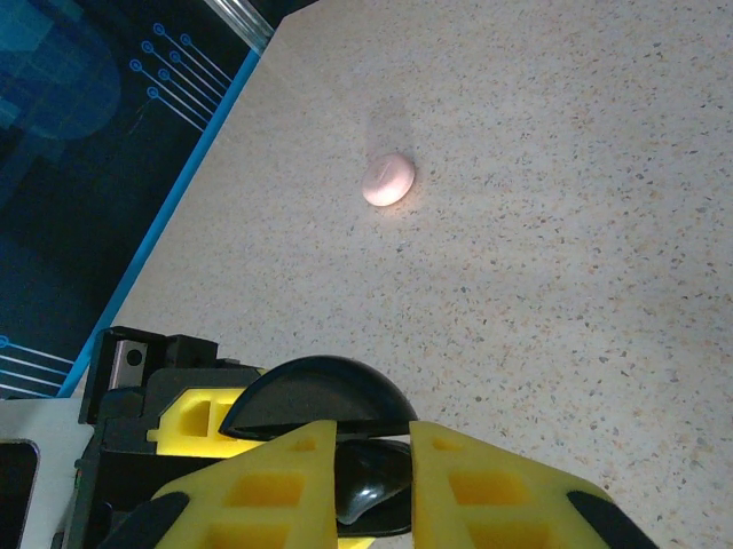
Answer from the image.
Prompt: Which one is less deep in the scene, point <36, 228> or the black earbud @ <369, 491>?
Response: The black earbud @ <369, 491>.

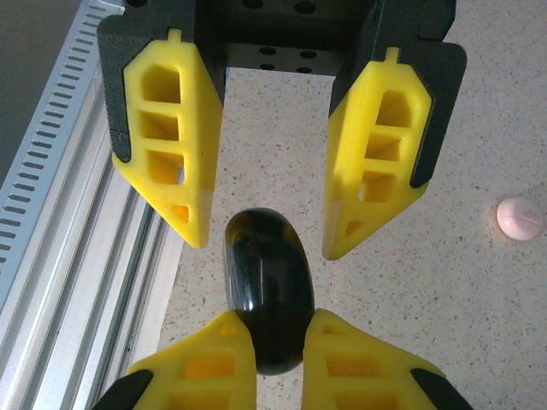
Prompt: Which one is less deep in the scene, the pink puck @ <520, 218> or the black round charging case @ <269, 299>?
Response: The black round charging case.

